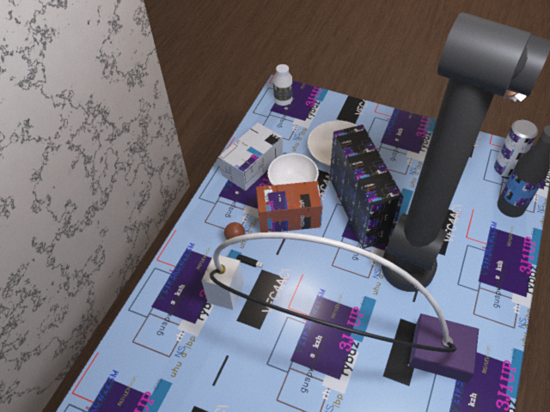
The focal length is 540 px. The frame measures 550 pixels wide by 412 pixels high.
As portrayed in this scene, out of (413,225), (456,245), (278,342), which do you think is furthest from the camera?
(456,245)

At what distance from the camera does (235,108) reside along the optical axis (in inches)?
89.34

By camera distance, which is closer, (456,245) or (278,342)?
(278,342)

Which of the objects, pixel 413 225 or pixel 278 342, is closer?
pixel 413 225

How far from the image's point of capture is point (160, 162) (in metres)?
1.765

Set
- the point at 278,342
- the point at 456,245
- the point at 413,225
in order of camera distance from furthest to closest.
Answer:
the point at 456,245 > the point at 278,342 > the point at 413,225

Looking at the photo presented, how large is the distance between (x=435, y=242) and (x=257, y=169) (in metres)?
0.427

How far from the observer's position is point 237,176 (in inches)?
46.00

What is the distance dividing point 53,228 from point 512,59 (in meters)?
1.128

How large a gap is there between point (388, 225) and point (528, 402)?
878 mm

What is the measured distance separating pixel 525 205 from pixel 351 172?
1.247 ft

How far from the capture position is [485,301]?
40.04 inches

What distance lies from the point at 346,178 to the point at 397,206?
126 mm

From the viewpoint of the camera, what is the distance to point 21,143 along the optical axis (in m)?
1.171

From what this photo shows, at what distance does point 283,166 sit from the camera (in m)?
1.204

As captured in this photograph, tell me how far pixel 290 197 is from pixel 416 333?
35.2 centimetres

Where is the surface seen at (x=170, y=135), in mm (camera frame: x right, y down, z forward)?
(-337, -229, 1772)

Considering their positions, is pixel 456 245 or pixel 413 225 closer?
pixel 413 225

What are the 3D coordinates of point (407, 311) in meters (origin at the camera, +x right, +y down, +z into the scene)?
(0.250, 0.198, 1.011)

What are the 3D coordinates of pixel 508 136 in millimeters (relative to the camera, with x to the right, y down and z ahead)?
(492, -148, 1123)

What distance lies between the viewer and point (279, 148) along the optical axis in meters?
1.215

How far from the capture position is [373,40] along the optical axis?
99.00 inches

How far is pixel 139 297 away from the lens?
3.432ft
